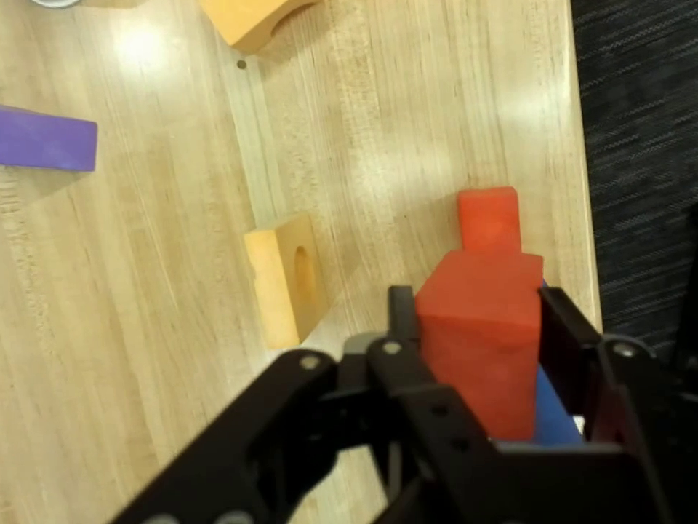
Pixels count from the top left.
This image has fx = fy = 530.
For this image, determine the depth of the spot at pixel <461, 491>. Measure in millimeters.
73 millimeters

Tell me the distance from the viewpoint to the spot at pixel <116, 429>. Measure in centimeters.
47.0 centimeters

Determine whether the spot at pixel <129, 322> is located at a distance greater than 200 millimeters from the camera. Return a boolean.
True

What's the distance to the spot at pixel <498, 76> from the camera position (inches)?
13.6 inches

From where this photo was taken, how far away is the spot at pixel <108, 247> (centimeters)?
43.4 centimeters

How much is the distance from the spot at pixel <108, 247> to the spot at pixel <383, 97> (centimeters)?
24.6 centimeters

